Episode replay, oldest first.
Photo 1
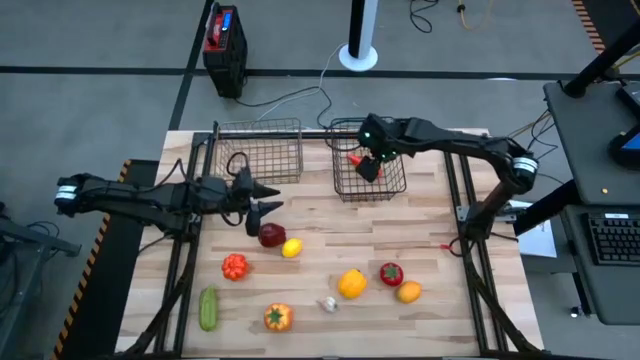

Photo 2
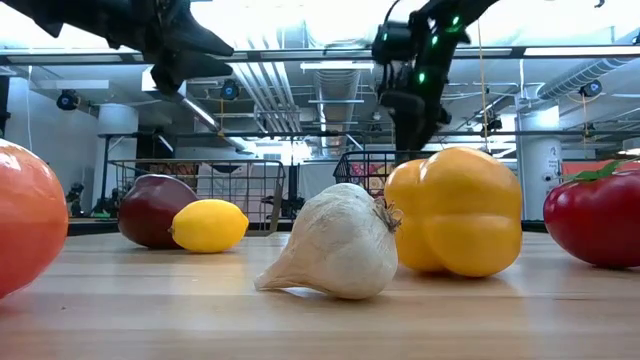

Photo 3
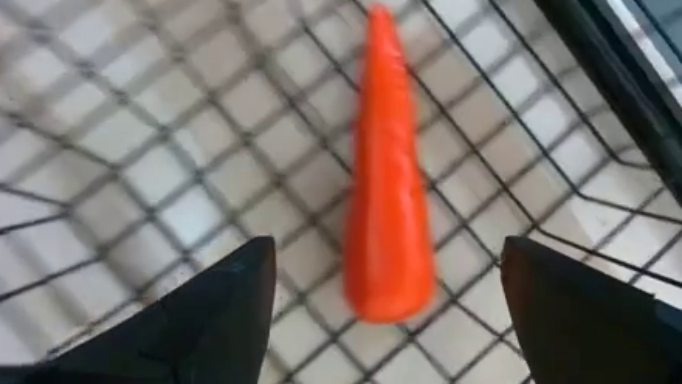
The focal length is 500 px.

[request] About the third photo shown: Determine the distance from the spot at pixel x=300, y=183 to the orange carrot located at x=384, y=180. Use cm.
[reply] around 4.8 cm
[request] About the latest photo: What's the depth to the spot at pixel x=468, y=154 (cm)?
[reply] around 25.5 cm
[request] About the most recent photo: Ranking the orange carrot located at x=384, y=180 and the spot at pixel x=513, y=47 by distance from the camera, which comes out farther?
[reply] the spot at pixel x=513, y=47
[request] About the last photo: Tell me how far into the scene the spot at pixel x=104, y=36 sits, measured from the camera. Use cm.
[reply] around 23.9 cm
